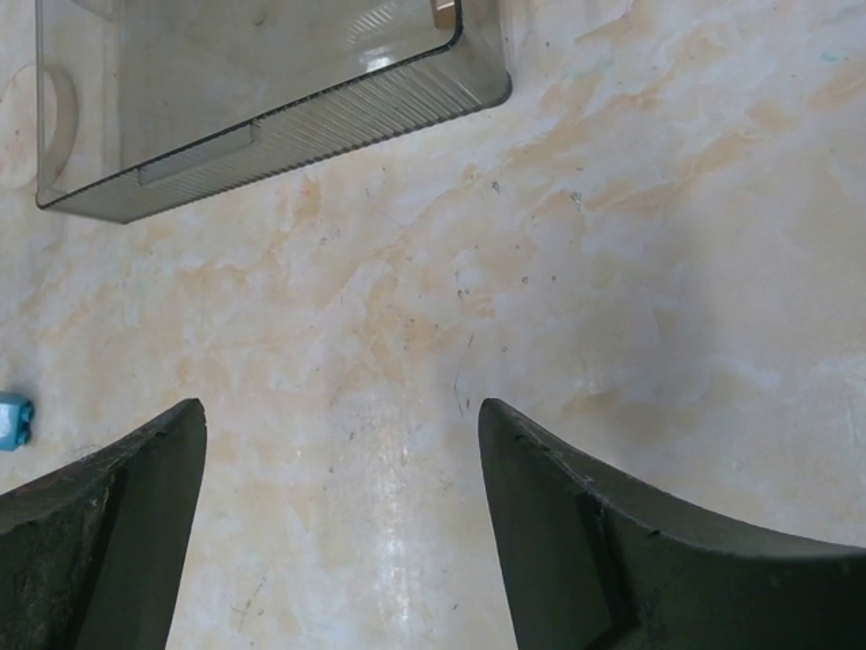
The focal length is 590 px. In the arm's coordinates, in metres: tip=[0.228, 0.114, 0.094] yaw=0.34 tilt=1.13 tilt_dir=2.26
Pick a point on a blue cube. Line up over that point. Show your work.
Blue cube: pixel (0, 419)
Spot straight below the gripper: (473, 411)
Gap right in the picture: about -0.311 m
Gap up in the picture: about -0.006 m
Picture right, in the arm's axes = (cos(yaw), sin(yaw)) = (cos(0.34), sin(0.34)) = (0.943, 0.333)
Picture up, in the arm's axes = (-sin(yaw), cos(yaw)) = (-0.333, 0.943)
Move = gap right * picture right + gap up * picture up = -0.311 * (0.943, 0.333) + (-0.006) * (-0.333, 0.943) = (-0.291, -0.109) m
Target = tip + move = (0.228, 0.114) + (-0.291, -0.109) = (-0.063, 0.005) m
Distance to move = sqrt((-0.291)^2 + (-0.109)^2) = 0.311 m
Lined up before the move (within 0.02 m)? 0.311 >= 0.02, so no
